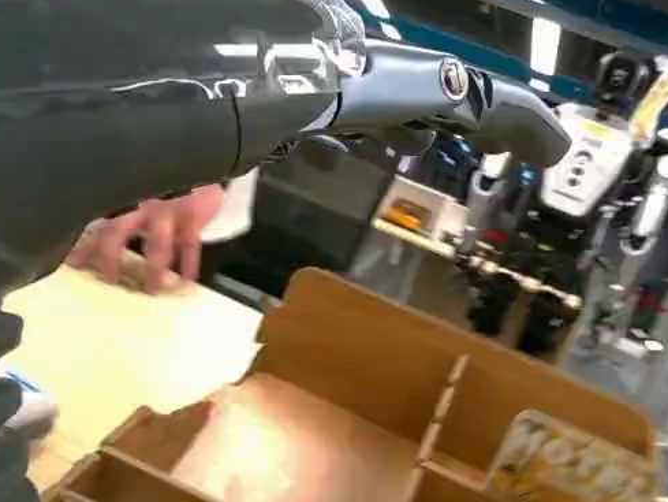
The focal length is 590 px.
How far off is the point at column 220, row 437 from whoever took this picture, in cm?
26.8

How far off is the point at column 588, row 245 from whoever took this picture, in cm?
206.6

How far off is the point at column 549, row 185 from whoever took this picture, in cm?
194.5

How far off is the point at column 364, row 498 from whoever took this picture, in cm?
25.1

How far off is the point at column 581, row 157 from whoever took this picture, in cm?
191.1

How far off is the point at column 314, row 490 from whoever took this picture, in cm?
25.0

